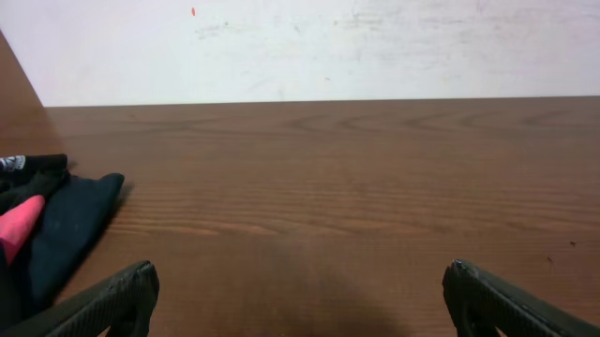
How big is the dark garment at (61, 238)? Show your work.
Real size ≈ 14.6 cm
Edge pixels: (22, 308), (94, 181)
Size in pixels = √((94 - 22)² + (308 - 181)²) = 146 px
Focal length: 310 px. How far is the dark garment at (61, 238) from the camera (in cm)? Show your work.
Distance = focal length · real size / size in pixels = 310 · 14.6 / 146 = 31.0 cm
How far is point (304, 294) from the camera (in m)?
0.26
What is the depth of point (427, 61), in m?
0.55
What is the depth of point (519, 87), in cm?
57.7
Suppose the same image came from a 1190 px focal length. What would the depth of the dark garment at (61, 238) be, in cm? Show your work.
Distance = focal length · real size / size in pixels = 1190 · 14.6 / 146 = 119.0 cm
